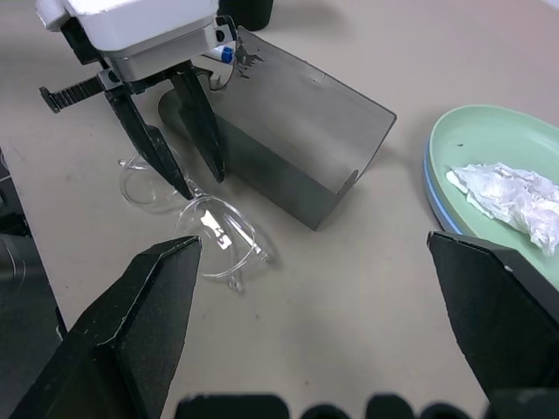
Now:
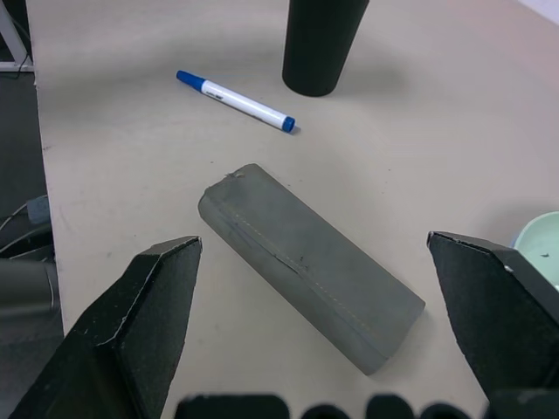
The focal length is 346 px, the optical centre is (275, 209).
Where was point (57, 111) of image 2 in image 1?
out of view
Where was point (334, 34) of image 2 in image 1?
out of view
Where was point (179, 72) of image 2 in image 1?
hidden
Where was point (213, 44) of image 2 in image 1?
out of view
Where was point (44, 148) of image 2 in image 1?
out of view
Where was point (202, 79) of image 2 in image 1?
hidden
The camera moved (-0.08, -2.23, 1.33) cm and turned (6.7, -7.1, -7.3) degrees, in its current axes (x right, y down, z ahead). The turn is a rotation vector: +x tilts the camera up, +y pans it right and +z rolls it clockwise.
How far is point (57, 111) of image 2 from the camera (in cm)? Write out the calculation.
Same point in image 1: out of view, so can't triangulate
Depth: about 29.3 cm
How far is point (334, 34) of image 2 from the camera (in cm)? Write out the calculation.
Same point in image 1: out of view, so can't triangulate
Depth: about 29.3 cm
